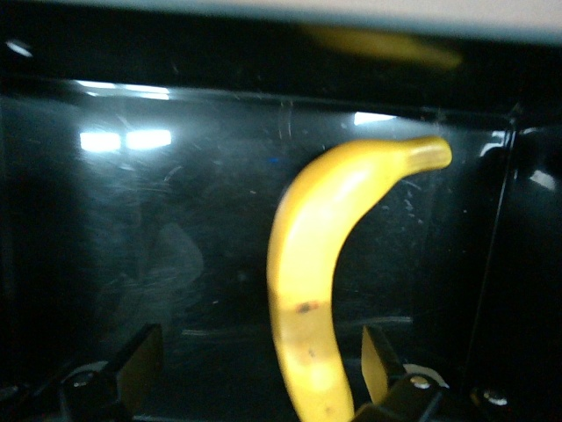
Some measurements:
Straight-line distance, gripper fingertips to the glossy black tray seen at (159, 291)? I need it in centimetres.
Answer:
8.6cm
Compute the x-y correction (gripper frame, no approach) needed to point the gripper at the banana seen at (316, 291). I need it in centimetres.
Answer:
2.7cm right; 2.3cm up
How far is the banana from where the picture was taken? I need it in centimetres.
Answer:
17.3cm
